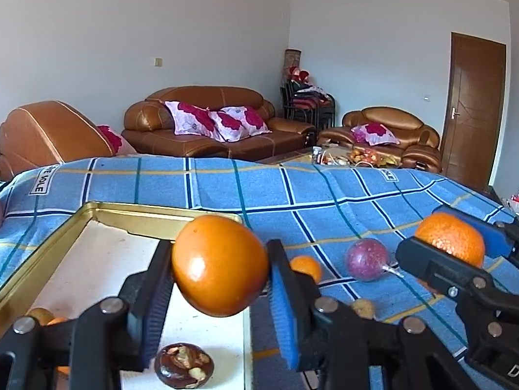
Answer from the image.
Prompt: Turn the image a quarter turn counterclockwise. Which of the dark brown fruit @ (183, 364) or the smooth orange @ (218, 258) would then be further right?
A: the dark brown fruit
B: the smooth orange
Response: A: the dark brown fruit

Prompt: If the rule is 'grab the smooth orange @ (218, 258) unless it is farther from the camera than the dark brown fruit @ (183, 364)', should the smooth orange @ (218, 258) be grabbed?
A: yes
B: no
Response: A: yes

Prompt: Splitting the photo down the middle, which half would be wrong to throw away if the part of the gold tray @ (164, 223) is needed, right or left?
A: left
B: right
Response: A: left

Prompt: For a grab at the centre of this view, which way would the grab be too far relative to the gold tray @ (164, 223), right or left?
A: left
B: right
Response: B: right

